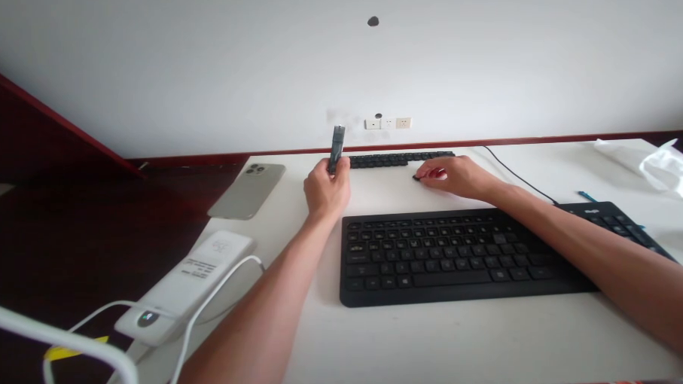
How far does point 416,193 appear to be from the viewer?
397mm

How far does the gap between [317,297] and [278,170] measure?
306mm

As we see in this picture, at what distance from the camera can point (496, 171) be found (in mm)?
414

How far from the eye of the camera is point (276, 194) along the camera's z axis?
0.451m

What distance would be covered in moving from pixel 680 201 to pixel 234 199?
29.95 inches

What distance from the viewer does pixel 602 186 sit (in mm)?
359

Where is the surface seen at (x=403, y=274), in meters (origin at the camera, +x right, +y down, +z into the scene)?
(0.079, 0.133, 0.302)

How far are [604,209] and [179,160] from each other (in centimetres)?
212.0

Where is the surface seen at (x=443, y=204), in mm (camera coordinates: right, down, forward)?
(169, 28, 370)

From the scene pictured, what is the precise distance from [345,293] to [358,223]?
11.4cm

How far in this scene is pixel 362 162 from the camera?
0.477 meters

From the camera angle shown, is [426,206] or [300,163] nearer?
[426,206]

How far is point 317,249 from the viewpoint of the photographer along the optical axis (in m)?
0.335

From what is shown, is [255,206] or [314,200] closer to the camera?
[314,200]

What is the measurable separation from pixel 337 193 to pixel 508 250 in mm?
253

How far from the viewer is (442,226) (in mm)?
343

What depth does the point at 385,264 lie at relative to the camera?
315 mm

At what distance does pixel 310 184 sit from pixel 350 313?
0.221m

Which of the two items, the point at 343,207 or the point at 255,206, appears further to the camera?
the point at 255,206

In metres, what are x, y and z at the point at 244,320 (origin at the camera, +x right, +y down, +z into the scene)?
(-0.089, 0.158, 0.264)

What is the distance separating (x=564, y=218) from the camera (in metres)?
0.262
